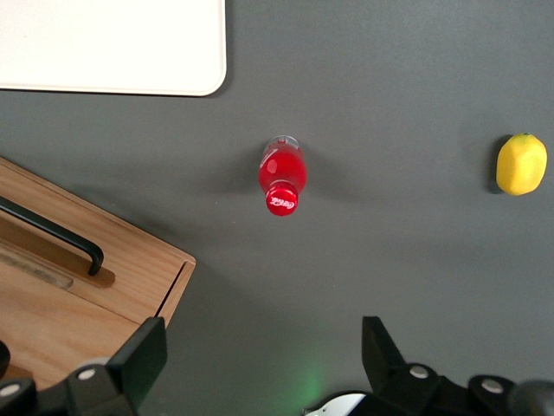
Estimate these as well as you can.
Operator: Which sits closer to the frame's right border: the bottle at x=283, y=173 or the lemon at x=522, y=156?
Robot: the lemon
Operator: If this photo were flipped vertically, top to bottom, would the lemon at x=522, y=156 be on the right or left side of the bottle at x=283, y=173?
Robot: right
